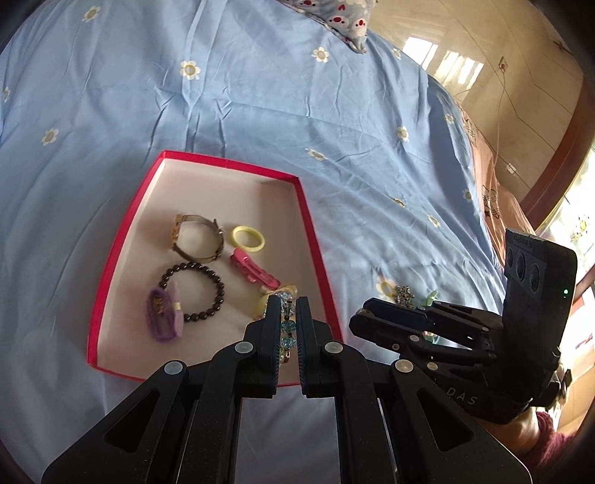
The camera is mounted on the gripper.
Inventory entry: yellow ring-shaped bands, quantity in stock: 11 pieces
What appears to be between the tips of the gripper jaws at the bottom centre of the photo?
A strand of small bluish, shiny beads appears to be between the jaw tips.
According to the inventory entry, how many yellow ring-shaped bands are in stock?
11 pieces
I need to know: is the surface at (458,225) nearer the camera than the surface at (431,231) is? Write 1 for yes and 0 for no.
0
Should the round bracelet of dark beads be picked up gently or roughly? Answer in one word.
Gently
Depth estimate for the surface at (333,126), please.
501 mm
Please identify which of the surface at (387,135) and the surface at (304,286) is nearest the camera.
the surface at (304,286)
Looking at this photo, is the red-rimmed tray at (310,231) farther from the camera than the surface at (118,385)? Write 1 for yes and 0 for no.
1
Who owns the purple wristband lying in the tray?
The photo can't tell us who owns the purple wristband.
